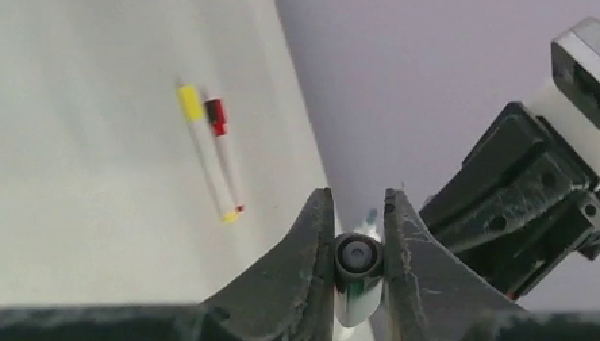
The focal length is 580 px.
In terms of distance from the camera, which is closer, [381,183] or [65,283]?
[65,283]

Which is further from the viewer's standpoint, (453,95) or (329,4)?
(329,4)

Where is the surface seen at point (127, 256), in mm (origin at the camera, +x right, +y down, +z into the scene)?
(-112, 56, 402)

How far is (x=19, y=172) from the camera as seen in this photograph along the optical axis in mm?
343

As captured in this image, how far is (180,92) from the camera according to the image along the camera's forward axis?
1.659 feet

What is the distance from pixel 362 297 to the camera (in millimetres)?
135

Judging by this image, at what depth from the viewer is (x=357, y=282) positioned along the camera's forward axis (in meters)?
0.128

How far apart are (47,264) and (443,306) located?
31.1 cm

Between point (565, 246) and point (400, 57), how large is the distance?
52.2 cm

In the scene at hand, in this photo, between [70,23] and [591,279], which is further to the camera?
[591,279]

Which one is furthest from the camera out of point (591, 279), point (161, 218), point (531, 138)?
point (591, 279)

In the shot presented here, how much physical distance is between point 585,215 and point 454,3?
531 mm

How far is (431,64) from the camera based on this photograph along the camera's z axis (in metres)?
0.757

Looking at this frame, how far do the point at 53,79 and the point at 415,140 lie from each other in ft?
1.639

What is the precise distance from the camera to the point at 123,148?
426mm

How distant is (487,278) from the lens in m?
0.297

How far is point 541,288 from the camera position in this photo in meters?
0.733

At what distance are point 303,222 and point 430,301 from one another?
1.80 inches

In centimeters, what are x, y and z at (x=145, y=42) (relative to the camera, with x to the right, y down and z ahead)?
(-12.4, -10.5, 48.5)

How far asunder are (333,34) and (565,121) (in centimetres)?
55.2

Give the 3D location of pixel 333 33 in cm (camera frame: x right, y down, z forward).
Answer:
(4.8, -19.2, 80.0)

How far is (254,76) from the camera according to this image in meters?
0.657

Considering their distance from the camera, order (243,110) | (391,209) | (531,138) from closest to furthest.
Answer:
1. (391,209)
2. (531,138)
3. (243,110)
